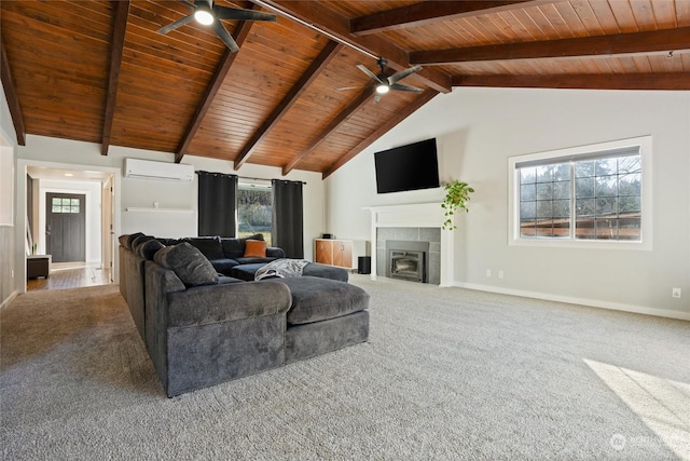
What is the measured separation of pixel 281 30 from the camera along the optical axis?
4.39 metres

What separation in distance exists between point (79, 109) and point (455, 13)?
5.42 meters

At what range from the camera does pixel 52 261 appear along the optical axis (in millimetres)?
9367

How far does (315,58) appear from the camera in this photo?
4941 mm

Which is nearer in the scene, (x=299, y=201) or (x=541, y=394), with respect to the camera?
(x=541, y=394)

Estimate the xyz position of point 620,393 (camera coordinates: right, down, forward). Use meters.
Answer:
(1.68, 0.99, 2.11)

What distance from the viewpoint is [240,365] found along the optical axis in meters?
2.23

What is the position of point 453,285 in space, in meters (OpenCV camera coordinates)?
(1.86, 0.94, 5.93)

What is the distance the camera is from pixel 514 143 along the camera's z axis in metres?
5.19

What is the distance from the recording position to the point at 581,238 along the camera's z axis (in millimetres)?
4656

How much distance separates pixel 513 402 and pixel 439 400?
42 centimetres

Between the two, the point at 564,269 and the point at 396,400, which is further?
the point at 564,269

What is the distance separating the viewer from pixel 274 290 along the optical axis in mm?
2354

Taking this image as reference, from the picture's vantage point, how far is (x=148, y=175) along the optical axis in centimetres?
636

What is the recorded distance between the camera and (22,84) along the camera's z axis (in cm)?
459

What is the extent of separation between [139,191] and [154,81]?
2.37 metres

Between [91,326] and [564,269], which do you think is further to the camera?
[564,269]

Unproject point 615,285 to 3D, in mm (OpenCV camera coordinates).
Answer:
(3350, 682, 4285)

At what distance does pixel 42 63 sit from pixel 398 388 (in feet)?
18.3

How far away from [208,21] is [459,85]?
4162 millimetres

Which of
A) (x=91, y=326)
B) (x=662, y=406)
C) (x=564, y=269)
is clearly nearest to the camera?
(x=662, y=406)

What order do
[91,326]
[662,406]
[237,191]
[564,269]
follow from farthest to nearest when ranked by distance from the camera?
[237,191] → [564,269] → [91,326] → [662,406]

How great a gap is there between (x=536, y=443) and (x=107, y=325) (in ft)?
12.6
